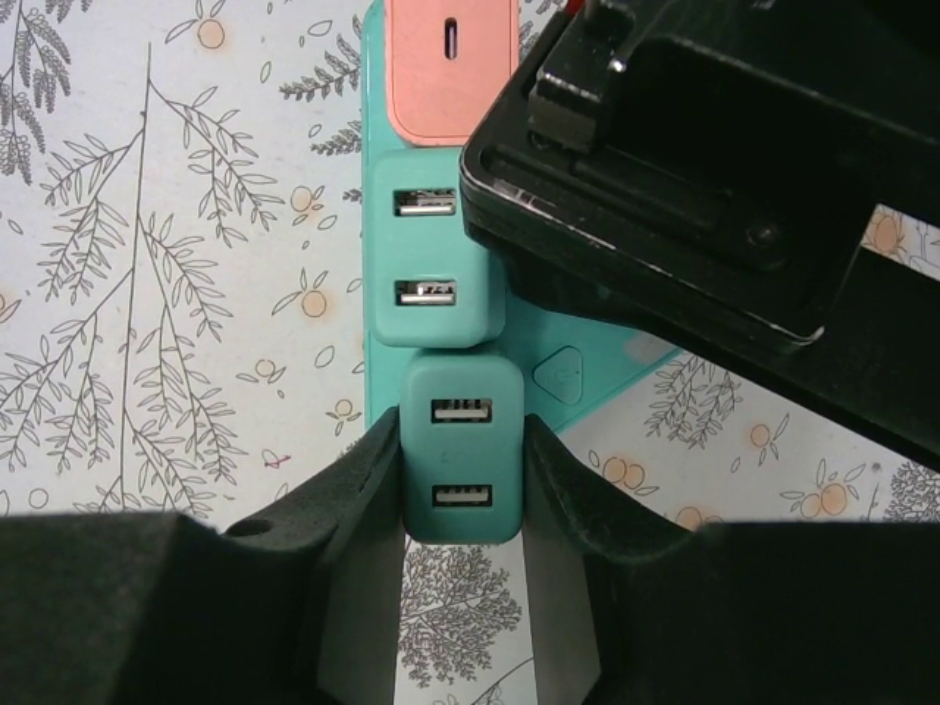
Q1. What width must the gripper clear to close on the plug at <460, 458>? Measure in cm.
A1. 2.5 centimetres.

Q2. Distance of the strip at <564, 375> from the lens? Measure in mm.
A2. 160 millimetres.

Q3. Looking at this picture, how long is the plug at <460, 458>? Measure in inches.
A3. 1.6 inches.

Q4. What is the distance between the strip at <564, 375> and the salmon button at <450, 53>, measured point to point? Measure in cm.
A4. 8.6 centimetres.

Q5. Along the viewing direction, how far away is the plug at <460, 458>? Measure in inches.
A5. 4.8 inches.

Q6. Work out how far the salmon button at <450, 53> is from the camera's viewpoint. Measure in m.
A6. 0.117 metres.

